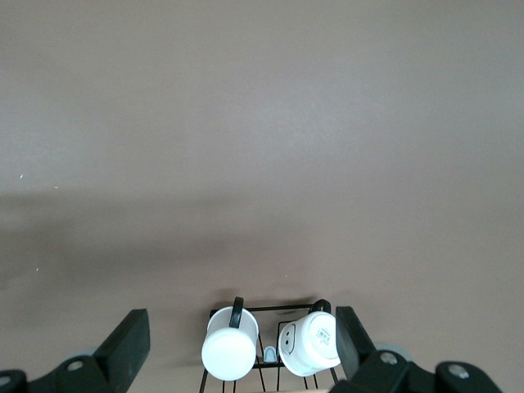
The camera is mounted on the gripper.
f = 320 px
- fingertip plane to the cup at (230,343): 0.31m
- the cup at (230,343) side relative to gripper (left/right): left
